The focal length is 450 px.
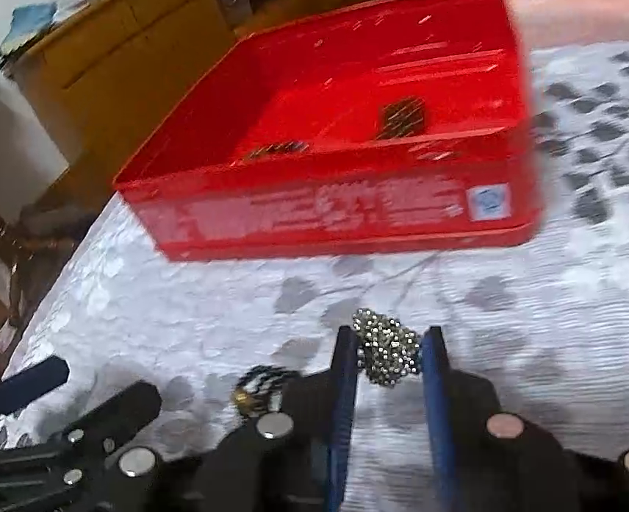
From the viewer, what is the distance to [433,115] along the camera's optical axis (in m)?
0.31

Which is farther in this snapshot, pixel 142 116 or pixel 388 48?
pixel 142 116

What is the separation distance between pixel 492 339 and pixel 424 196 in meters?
0.07

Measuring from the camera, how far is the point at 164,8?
1.48 m

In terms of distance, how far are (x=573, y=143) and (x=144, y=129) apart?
63.39 inches

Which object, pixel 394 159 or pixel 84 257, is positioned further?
pixel 84 257

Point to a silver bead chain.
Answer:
[386, 353]

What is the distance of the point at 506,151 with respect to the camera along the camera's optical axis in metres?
0.17

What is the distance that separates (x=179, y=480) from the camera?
0.07 metres

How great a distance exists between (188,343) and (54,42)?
145.6 centimetres

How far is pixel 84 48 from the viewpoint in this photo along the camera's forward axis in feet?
4.25

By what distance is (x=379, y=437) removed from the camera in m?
0.17

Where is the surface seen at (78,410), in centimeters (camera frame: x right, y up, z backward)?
(-15.1, -9.6, -24.4)

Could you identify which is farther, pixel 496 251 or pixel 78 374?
pixel 78 374

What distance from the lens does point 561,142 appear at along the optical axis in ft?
0.78

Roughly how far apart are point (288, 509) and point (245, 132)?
0.37m

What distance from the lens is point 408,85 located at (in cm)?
35.0

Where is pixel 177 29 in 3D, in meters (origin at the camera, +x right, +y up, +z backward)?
(-0.565, 0.857, -1.547)
